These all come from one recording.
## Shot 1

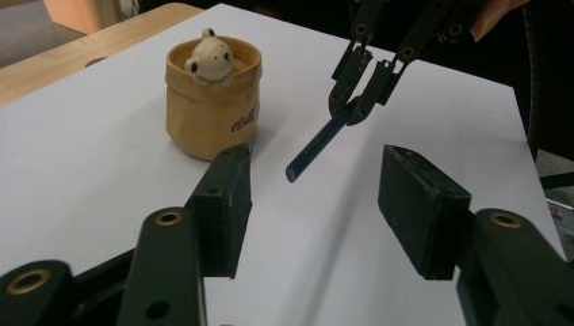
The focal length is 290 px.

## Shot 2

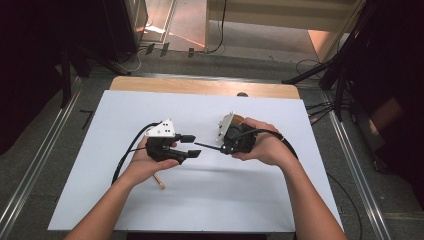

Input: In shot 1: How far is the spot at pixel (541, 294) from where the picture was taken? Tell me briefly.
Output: 4.8cm.
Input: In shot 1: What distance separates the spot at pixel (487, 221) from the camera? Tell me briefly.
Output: Approximately 6.6cm.
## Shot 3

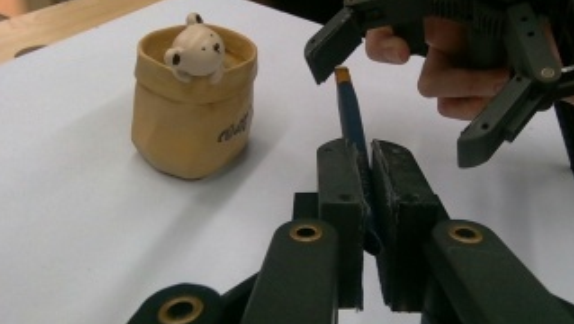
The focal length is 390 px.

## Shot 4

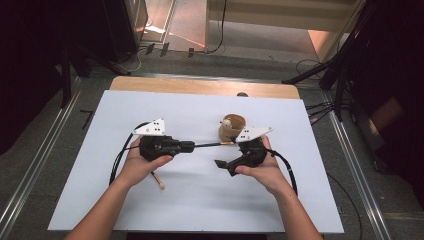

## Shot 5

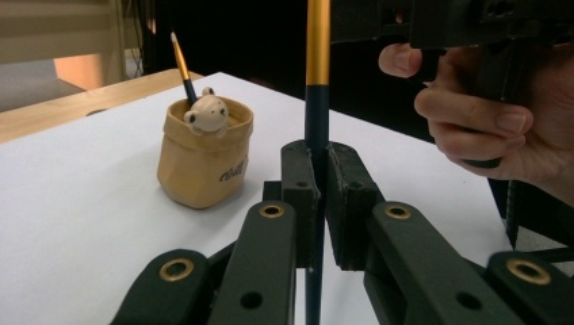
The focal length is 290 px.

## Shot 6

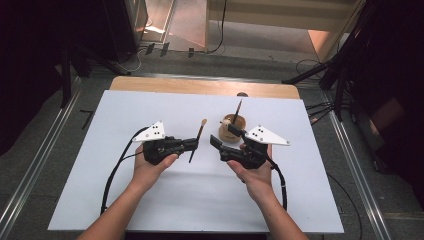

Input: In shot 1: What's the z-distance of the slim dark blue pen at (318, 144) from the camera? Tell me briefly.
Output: 15.0cm from the camera.
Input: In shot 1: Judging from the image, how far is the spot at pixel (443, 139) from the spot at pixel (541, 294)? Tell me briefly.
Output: Looks like 30.6cm.
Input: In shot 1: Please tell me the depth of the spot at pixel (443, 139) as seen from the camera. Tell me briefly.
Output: The camera is 32.1cm from the spot at pixel (443, 139).
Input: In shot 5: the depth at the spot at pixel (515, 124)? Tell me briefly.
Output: 15.8cm from the camera.
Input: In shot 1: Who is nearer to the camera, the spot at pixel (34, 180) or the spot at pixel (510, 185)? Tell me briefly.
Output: The spot at pixel (34, 180) is nearer.
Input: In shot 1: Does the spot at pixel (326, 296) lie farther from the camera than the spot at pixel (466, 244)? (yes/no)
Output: yes
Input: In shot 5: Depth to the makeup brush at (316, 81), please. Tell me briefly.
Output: Looks like 10.0cm.
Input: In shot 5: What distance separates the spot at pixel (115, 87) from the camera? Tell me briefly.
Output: It's about 47.9cm away.
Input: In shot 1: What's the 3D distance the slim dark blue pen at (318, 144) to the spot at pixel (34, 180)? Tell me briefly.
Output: I get 21.8cm.
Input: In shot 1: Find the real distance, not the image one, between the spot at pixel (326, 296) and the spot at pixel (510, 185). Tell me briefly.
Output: Just about 22.4cm.
